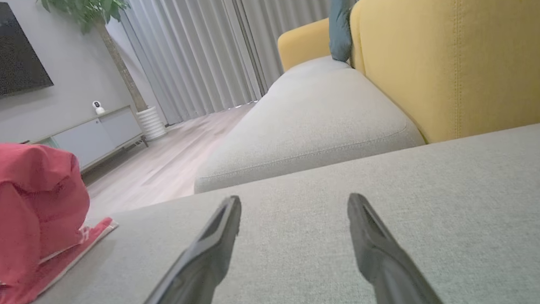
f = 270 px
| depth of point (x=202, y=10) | 3.60 m |
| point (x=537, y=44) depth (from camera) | 0.37 m |
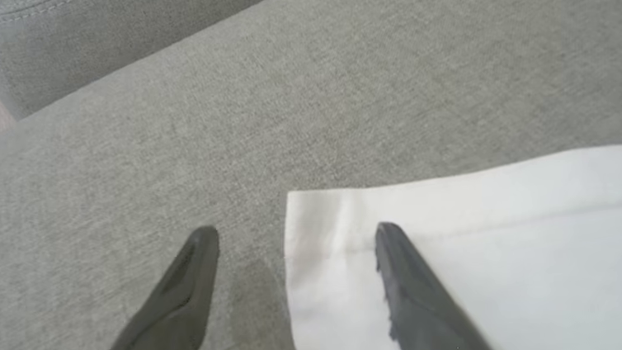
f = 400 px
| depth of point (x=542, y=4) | 0.14 m |
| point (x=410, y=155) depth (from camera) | 0.12 m |
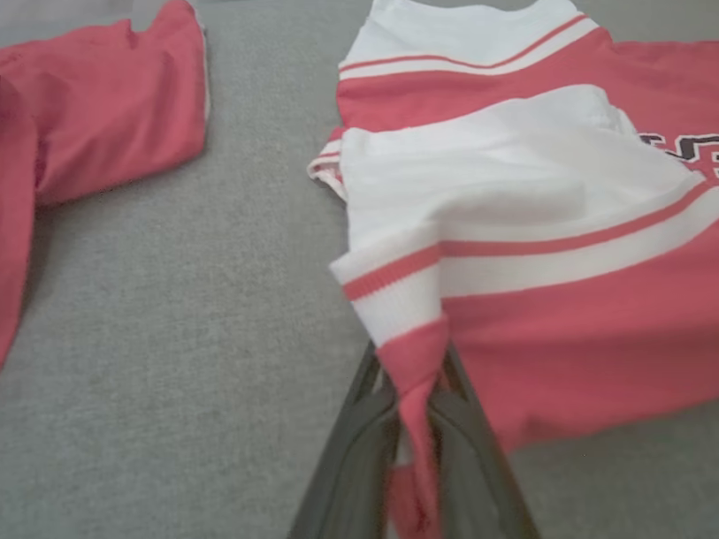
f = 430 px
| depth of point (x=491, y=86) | 0.23 m |
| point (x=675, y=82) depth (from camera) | 0.23 m |
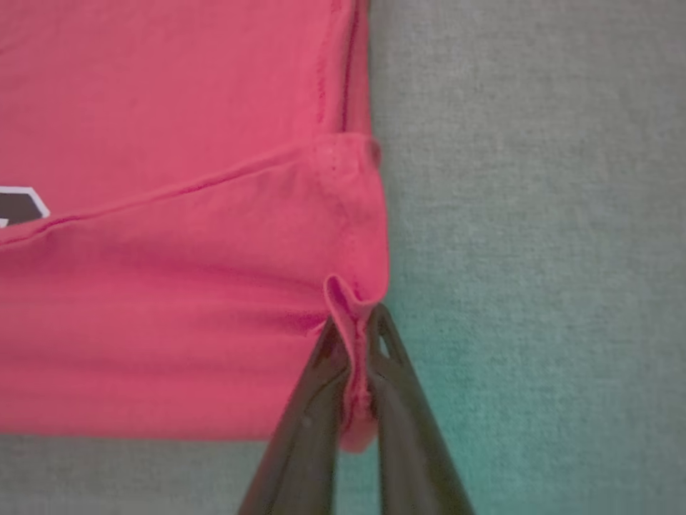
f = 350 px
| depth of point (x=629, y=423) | 0.11 m |
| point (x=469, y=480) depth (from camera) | 0.11 m |
